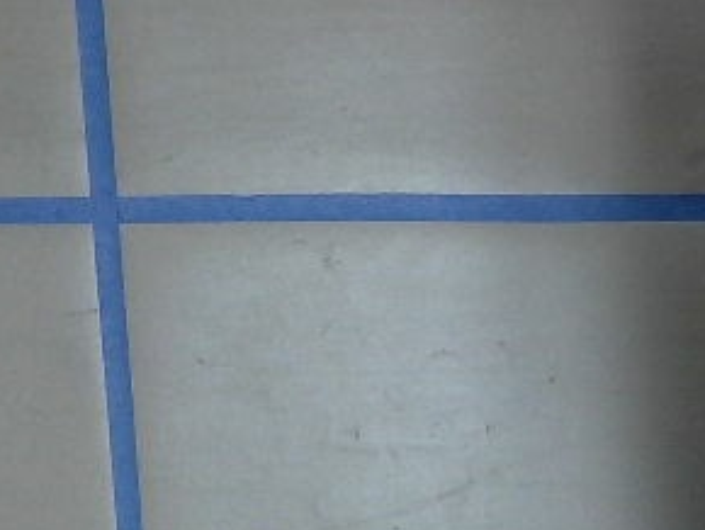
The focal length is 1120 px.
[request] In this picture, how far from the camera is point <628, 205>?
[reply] ~15.4 inches
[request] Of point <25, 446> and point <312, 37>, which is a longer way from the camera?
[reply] point <25, 446>
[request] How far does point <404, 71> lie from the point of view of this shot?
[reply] ~15.6 inches
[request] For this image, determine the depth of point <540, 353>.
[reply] ~16.2 inches
